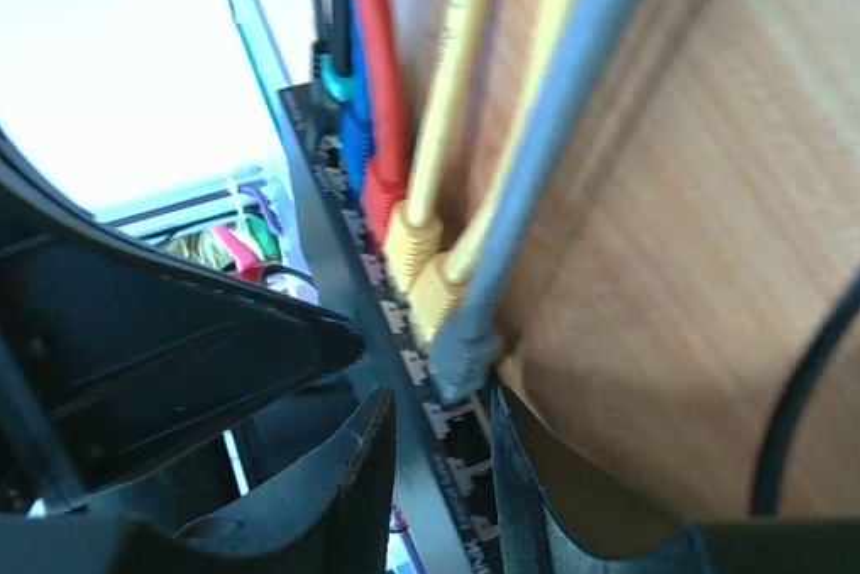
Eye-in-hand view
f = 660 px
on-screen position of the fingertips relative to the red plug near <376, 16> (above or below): below
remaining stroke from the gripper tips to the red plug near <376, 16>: 3.7 cm
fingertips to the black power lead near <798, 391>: 9.1 cm
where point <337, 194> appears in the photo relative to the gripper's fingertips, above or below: above
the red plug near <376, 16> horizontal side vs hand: left
